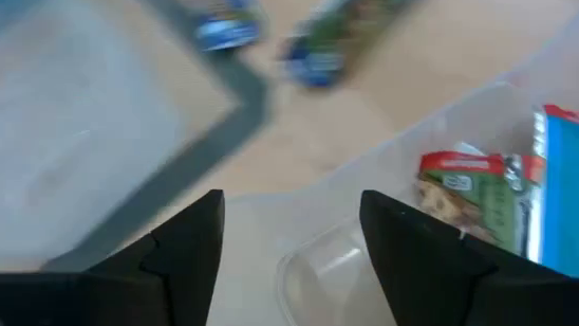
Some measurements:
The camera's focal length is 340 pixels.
How far are the pincers' tips from the blue bar @ (565, 196)?
Answer:
0.093 meters
How should I move, left or right, to get my gripper in line with the tan-green bar @ (465, 191)?
Answer:
right
How far forward until the jaws are level with the tan-green bar @ (465, 191)?
Answer:
0.014 meters
